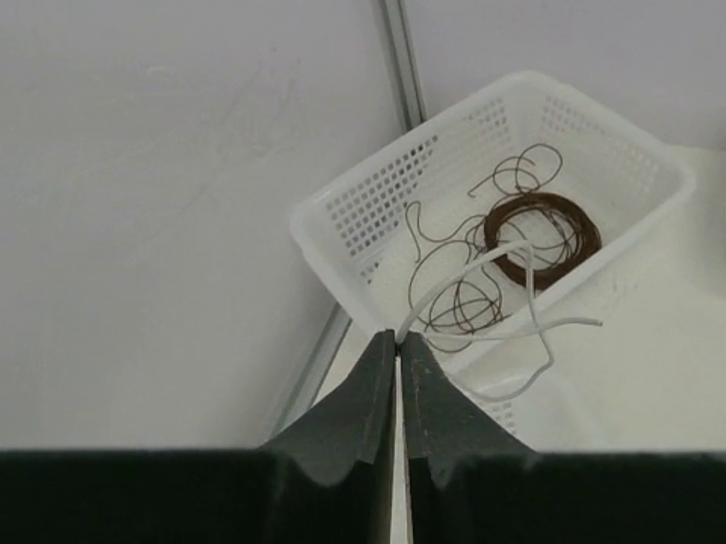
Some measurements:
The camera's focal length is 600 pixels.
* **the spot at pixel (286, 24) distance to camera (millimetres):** 554
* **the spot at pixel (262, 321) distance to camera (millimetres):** 623
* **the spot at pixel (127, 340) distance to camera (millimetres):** 462
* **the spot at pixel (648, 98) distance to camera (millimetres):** 675
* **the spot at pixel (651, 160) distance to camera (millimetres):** 581
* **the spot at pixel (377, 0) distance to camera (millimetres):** 690
